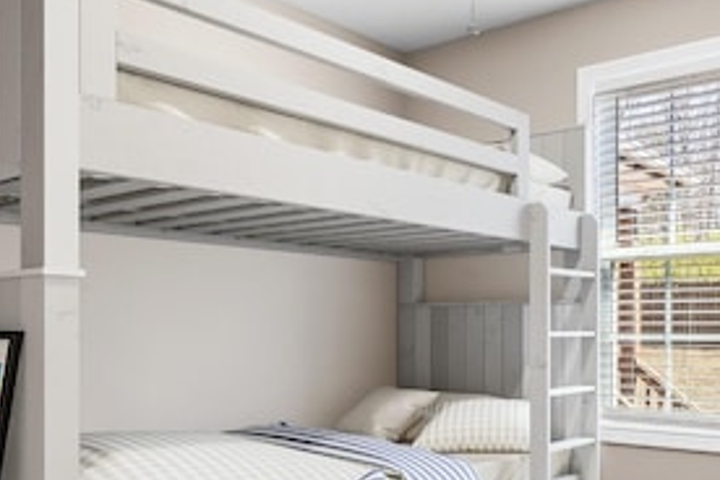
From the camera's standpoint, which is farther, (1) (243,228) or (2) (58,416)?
(1) (243,228)

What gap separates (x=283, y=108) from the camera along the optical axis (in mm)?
2289

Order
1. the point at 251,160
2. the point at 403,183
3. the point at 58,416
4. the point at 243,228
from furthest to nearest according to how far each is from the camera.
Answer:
the point at 243,228 → the point at 403,183 → the point at 251,160 → the point at 58,416

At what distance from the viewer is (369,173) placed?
245 centimetres

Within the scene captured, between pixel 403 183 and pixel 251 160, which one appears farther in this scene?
pixel 403 183

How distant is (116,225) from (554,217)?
1.67 meters

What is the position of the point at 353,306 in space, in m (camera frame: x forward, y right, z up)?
(4.05, -0.02, -0.33)

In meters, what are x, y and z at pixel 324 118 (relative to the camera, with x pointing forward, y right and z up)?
(2.38, -0.09, 0.33)

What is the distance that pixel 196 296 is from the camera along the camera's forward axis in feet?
11.2

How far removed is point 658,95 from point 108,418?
103 inches

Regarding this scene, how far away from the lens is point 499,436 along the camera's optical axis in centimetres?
326

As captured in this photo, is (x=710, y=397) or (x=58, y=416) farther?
(x=710, y=397)

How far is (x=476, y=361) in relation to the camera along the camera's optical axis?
12.6 ft

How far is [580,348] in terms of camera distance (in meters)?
3.46

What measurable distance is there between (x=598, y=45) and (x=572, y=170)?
0.57 metres

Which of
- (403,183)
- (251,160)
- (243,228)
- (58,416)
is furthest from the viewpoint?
(243,228)

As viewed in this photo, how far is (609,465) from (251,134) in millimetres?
2297

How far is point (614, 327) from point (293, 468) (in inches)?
72.4

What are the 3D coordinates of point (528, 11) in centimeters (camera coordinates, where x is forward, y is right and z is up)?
(388, 80, 106)

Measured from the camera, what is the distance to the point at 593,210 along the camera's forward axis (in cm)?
369

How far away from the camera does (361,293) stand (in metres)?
4.10

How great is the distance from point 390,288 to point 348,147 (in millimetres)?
1858

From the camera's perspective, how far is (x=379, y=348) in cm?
417
